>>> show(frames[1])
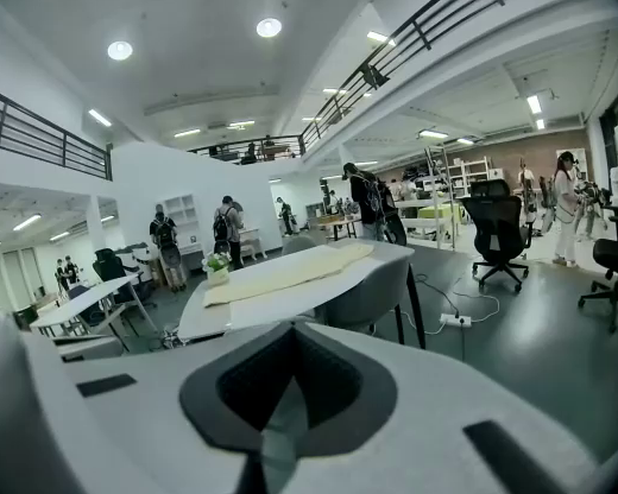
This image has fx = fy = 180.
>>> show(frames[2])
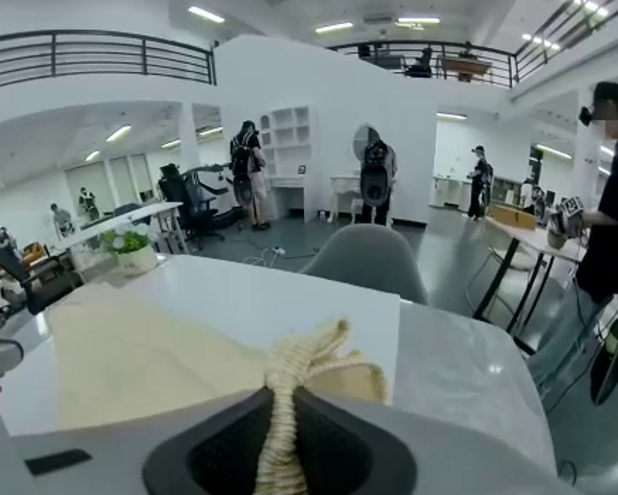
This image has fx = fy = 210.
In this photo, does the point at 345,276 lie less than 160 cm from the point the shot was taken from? yep
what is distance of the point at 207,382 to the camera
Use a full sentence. Relative to the camera, the point at 207,382 sits at a depth of 24 cm.
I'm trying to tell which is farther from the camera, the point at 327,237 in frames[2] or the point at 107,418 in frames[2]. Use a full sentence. Measured from the camera, the farther of the point at 327,237 in frames[2] and the point at 107,418 in frames[2] is the point at 327,237 in frames[2].
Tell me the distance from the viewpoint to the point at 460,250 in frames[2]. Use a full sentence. From where the picture was taken, the point at 460,250 in frames[2] is about 269 cm away.
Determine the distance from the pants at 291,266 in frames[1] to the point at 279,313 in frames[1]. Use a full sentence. The estimated distance from the point at 279,313 in frames[1] to the pants at 291,266 in frames[1] is 46 cm.
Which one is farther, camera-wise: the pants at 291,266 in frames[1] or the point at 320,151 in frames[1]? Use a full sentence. Depth comparison of the pants at 291,266 in frames[1] and the point at 320,151 in frames[1]: the farther is the point at 320,151 in frames[1].
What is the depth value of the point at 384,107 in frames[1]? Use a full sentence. Seen from the camera, the point at 384,107 in frames[1] lies at a depth of 251 cm.
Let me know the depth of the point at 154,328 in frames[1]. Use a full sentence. Looking through the camera, the point at 154,328 in frames[1] is about 165 cm away.
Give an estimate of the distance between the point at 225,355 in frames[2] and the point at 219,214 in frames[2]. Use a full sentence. The point at 225,355 in frames[2] and the point at 219,214 in frames[2] sit about 360 cm from each other.
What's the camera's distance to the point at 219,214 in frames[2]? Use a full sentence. The estimated depth of the point at 219,214 in frames[2] from the camera is 352 cm.
